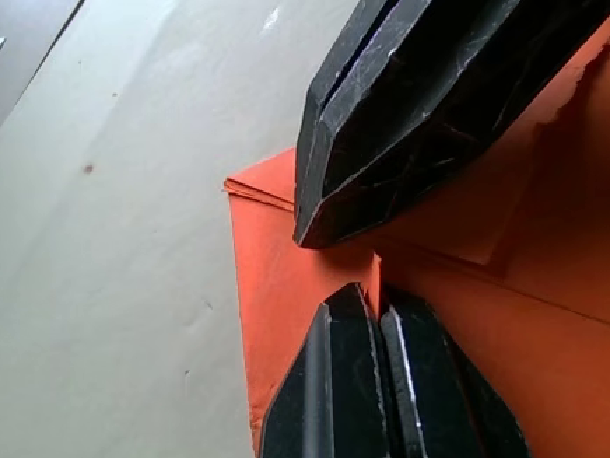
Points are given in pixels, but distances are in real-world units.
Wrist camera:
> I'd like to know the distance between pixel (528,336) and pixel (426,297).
~1.9 centimetres.
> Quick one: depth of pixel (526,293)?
~9.1 centimetres.
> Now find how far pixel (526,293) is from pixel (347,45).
~5.0 centimetres.
